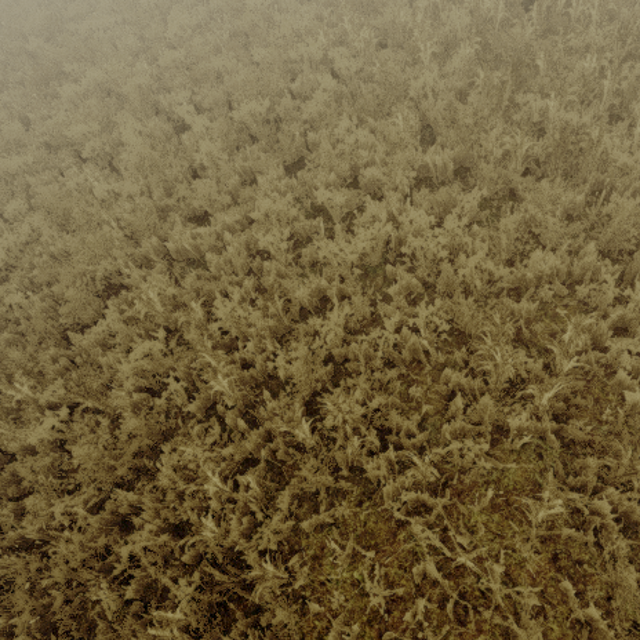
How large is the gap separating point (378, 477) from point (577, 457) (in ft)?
6.16

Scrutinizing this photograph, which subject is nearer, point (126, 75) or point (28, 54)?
point (126, 75)

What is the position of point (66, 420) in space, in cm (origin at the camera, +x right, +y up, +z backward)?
(-297, -120, -531)

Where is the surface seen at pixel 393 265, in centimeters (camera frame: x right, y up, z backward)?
(98, 69, -577)

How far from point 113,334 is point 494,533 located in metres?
4.97

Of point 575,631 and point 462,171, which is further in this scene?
point 462,171

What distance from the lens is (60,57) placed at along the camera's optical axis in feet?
35.9

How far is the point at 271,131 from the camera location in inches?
302

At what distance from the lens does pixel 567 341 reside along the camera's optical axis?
421 cm

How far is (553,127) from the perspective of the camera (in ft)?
20.1

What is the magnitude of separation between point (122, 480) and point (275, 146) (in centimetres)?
527

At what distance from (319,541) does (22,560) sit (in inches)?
112

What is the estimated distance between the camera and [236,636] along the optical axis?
3.56m

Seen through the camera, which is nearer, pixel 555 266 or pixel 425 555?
pixel 425 555

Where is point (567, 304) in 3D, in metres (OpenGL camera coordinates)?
(2.78, 0.16, -4.82)

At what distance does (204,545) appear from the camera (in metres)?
4.06

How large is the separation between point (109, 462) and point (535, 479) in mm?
4372

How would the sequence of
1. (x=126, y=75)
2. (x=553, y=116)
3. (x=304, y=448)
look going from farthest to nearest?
1. (x=126, y=75)
2. (x=553, y=116)
3. (x=304, y=448)

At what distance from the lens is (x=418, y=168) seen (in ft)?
21.3

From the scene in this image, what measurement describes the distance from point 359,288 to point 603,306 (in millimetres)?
2680

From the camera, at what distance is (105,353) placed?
20.1ft

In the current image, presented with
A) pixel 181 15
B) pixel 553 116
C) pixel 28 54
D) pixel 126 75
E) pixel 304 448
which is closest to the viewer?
pixel 304 448

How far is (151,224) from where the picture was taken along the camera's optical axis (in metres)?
6.90
